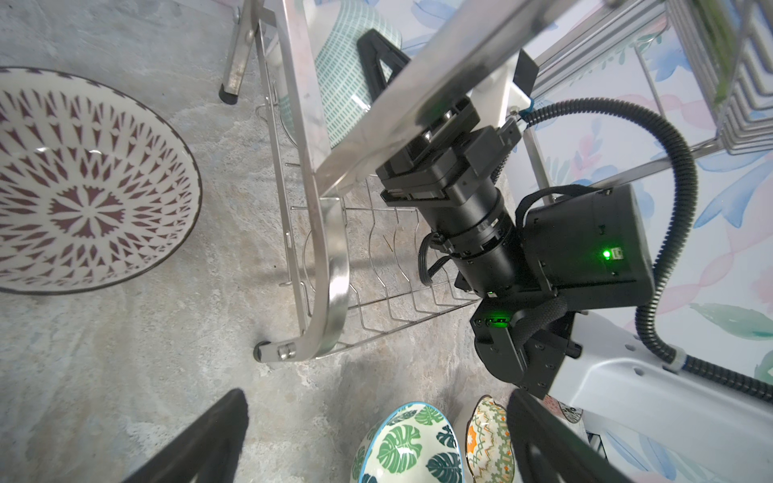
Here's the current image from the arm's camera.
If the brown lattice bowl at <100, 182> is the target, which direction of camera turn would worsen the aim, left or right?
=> right
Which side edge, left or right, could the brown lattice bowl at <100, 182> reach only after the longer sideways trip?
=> right
